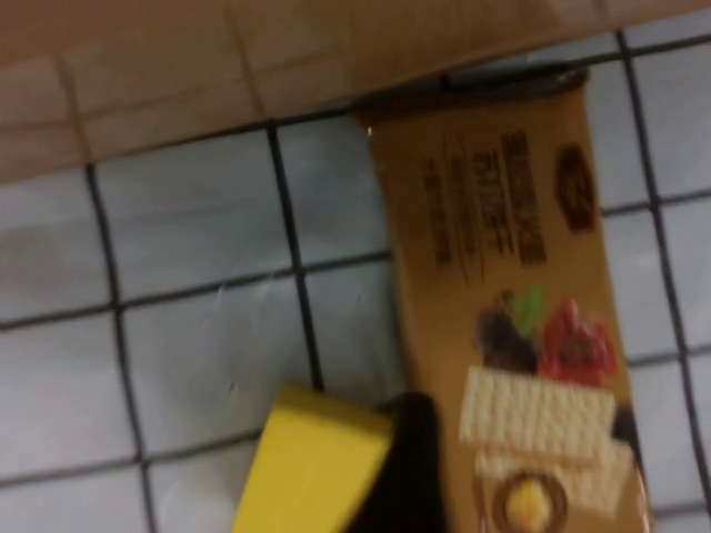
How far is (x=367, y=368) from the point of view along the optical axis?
180 mm

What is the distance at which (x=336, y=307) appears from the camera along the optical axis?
0.182 meters

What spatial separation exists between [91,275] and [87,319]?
12 millimetres

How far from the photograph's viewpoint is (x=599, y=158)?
18.3 cm

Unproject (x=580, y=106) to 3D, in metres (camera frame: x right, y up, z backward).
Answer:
(0.061, 0.045, -0.179)

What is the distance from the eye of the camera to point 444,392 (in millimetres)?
170

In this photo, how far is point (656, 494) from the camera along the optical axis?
0.594 feet

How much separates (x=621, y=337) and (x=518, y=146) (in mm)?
56

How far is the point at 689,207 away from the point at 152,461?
0.523 ft

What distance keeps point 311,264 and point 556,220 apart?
65 millimetres

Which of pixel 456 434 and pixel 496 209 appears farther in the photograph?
pixel 496 209

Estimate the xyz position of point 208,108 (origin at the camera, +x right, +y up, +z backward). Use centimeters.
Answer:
(-3.3, 3.9, -15.7)

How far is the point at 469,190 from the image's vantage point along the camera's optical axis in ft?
0.563

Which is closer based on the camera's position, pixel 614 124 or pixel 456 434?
pixel 456 434

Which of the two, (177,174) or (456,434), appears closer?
(456,434)

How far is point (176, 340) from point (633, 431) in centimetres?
12.1

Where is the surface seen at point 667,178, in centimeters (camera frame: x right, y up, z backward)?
(8.6, 2.7, -18.3)

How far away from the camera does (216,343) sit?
0.181 metres

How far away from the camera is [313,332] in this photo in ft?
0.593

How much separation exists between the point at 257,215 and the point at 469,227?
0.187 feet

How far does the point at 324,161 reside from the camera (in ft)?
0.600
